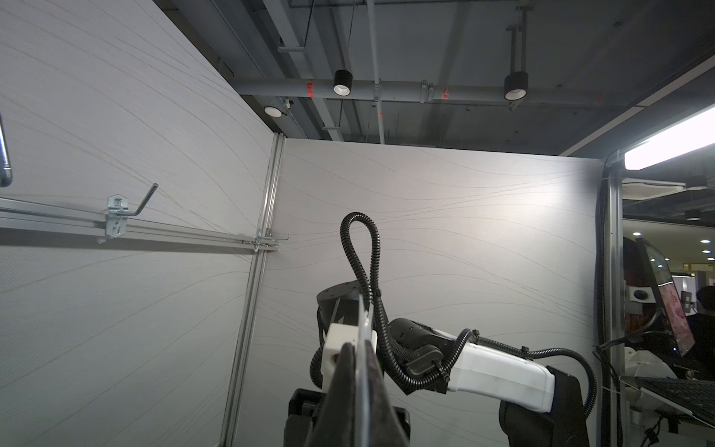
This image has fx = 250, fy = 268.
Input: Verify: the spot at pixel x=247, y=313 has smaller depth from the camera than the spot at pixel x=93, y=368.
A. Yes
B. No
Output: B
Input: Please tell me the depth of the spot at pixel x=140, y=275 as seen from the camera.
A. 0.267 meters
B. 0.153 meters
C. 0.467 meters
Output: C
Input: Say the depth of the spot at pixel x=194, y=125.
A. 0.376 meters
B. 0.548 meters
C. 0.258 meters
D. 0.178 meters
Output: B
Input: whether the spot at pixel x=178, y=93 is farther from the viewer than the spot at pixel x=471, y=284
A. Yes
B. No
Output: B
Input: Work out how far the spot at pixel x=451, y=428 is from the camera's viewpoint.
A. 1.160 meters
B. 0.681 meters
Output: B
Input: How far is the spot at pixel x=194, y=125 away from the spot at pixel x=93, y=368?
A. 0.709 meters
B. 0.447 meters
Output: B
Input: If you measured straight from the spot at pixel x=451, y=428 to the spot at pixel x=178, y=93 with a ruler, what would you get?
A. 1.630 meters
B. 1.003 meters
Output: B
